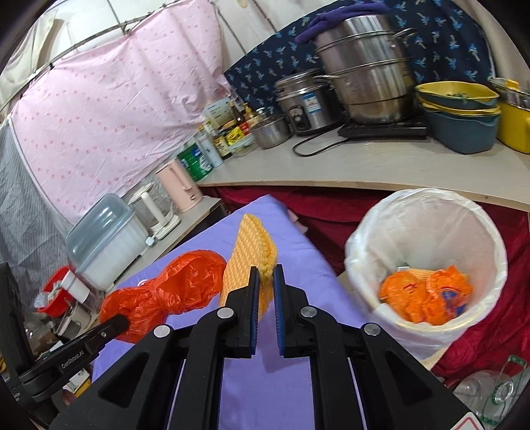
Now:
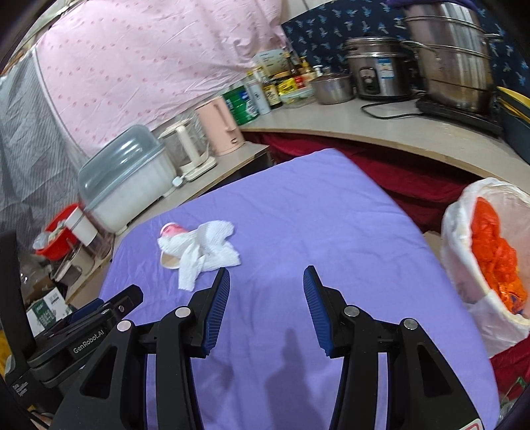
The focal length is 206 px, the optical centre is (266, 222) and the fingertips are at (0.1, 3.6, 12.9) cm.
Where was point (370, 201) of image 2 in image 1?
[288, 242]
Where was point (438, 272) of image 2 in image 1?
[337, 294]
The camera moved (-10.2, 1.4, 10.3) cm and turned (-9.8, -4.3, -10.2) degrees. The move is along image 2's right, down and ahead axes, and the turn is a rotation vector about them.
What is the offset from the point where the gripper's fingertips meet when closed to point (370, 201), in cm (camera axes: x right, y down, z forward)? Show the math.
Match in image 1: (288, 242)
Lens distortion: too large to triangulate
Depth by eye ≈ 30.9 cm
Right of the camera ≈ 17.2 cm
Down from the camera ≈ -3.5 cm
From the fingertips = (right, down, depth) − fingertips = (17.2, -3.5, 30.9) − (0.1, 3.6, 12.9) = (17.1, -7.1, 18.0) cm
Would closing now pinch that exact spot? no
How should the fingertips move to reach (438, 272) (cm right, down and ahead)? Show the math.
Match in image 1: (337, 294)
Lens distortion: too large to triangulate
Depth by eye ≈ 18.1 cm
Right of the camera ≈ 21.2 cm
Down from the camera ≈ 6.2 cm
From the fingertips = (right, down, depth) − fingertips = (21.2, 6.2, 18.1) − (0.1, 3.6, 12.9) = (21.1, 2.6, 5.2) cm
Would closing now pinch that exact spot? no
